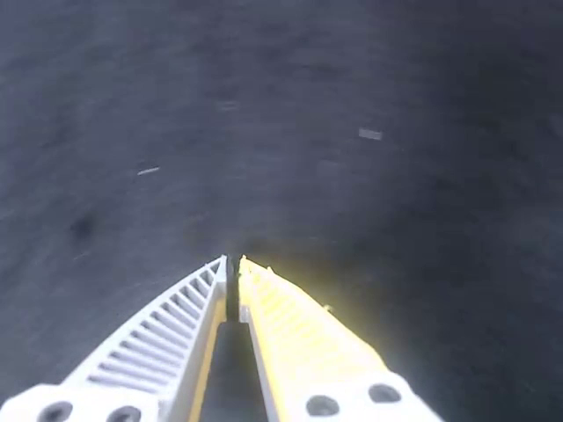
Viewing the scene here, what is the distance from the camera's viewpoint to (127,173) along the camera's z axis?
0.141 metres

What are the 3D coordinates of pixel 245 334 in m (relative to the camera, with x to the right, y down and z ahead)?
(-0.008, 0.043, 0.132)

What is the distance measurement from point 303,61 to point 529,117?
0.082 metres

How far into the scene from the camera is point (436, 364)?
133 millimetres

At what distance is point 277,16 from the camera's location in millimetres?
147

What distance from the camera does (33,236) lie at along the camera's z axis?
139 millimetres

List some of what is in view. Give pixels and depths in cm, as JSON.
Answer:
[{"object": "worktop", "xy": [351, 106], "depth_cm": 14.3}]

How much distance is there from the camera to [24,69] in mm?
146

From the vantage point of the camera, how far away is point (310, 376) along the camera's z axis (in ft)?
0.261

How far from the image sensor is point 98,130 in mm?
143

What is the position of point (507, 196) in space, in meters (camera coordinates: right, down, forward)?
(0.082, -0.003, 0.139)

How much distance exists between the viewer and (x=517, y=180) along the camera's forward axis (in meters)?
0.140

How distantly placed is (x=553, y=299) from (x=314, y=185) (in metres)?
0.089

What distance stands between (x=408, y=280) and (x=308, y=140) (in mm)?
59

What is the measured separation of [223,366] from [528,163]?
126mm
